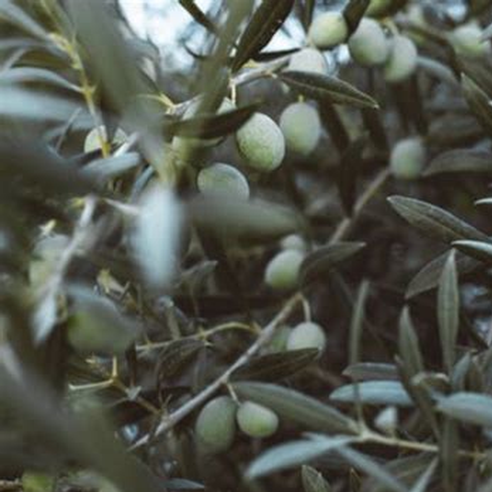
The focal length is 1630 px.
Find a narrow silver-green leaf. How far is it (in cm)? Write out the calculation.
Location: (326, 88)
Opposite edges: (278, 75), (377, 105)
Span in pixels = √((377 - 278)² + (105 - 75)²) = 103 px
Actual span ≈ 4.6 cm
Depth = focal length · actual span / span in pixels = 1630 · 4.6 / 103 = 72.8 cm
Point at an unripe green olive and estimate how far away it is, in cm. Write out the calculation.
Location: (98, 325)
Opposite edges: (73, 306), (128, 346)
Span in pixels = √((128 - 73)² + (346 - 306)²) = 68 px
Actual span ≈ 2.4 cm
Depth = focal length · actual span / span in pixels = 1630 · 2.4 / 68 = 57.5 cm
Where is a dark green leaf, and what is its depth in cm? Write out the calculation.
Location: (297, 407)
Opposite edges: (233, 384), (356, 430)
Span in pixels = √((356 - 233)² + (430 - 384)²) = 131 px
Actual span ≈ 4.8 cm
Depth = focal length · actual span / span in pixels = 1630 · 4.8 / 131 = 59.7 cm
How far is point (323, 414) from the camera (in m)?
0.599
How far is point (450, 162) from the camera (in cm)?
87.4
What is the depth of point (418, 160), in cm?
94.3
